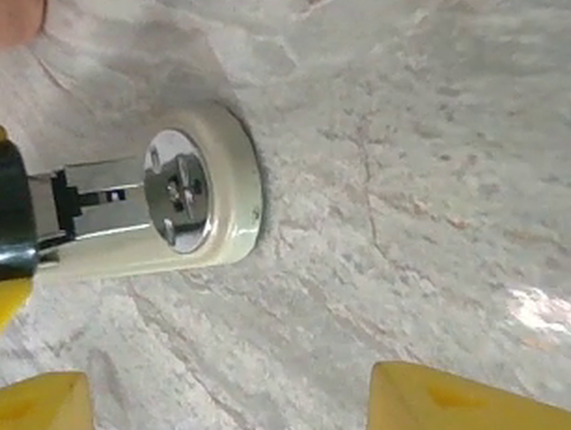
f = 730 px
viewer distance to the spot at (124, 154) (inches)	7.9
the spot at (194, 103) distance to camera (inches)	6.6
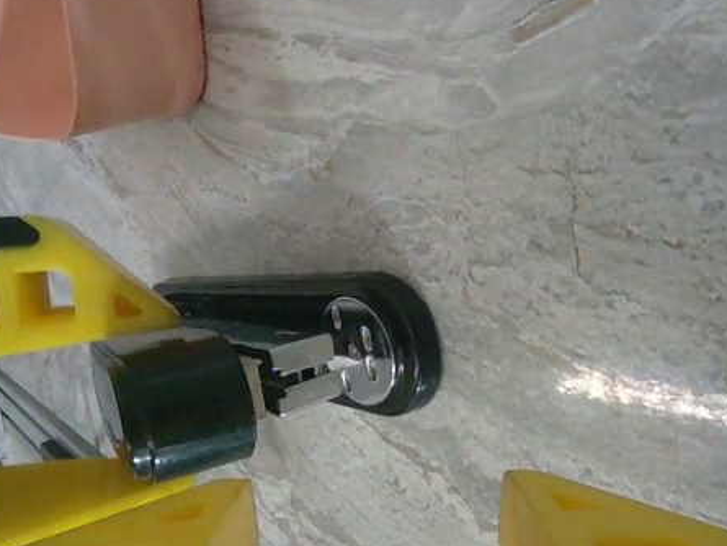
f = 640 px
viewer distance to the spot at (208, 537) (inches)	2.9
the spot at (616, 100) distance to camera (inches)	4.2
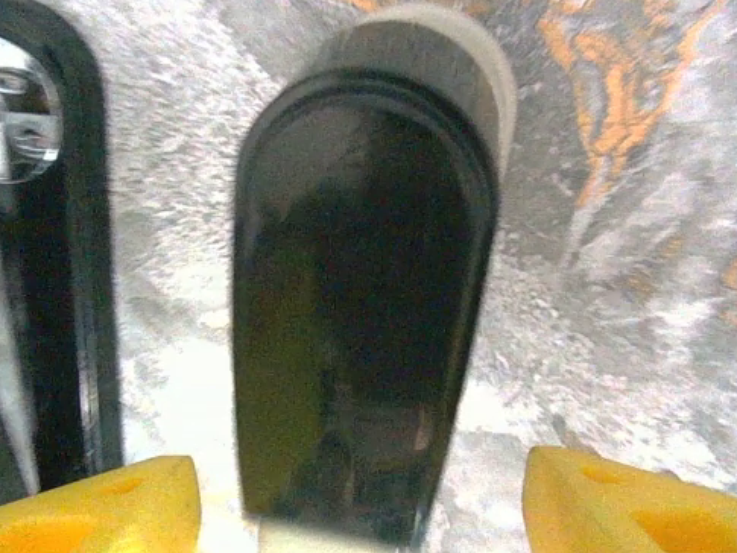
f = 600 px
viewer distance to the spot at (675, 534) (inches)	2.9
the spot at (221, 421) distance to camera (inches)	5.6
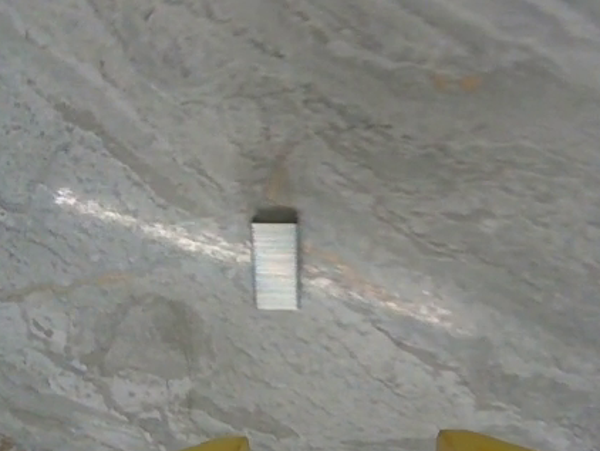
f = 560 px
viewer distance to the spot at (346, 37) (inches)	5.4
the spot at (13, 140) distance to camera (inches)	6.0
